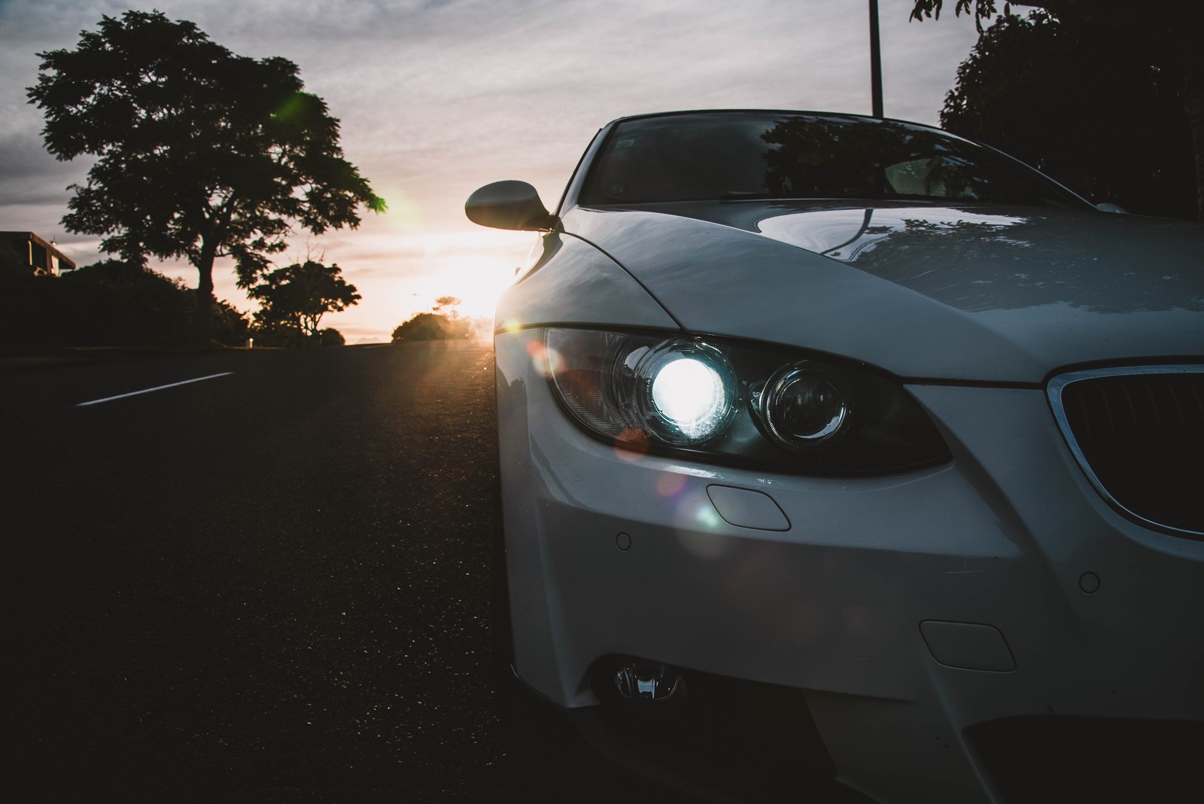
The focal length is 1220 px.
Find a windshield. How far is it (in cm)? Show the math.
Location: (804, 162)
Edges: (601, 156), (1081, 202)
Size in the image = sqrt((1081 - 601)**2 + (202 - 156)**2) = 482 px
True size ~ 119.2 cm
Depth = focal length * true size / size in the image = 1220 * 119.2 / 482 = 301.7 cm
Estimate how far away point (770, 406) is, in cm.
174.2
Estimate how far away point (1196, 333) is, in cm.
170.1
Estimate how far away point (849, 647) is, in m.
1.60
